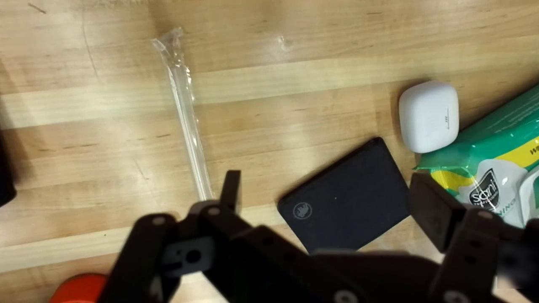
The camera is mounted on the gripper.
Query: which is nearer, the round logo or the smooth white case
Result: The smooth white case
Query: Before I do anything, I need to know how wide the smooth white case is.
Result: 4.9cm
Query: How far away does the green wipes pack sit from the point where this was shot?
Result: 26.8cm
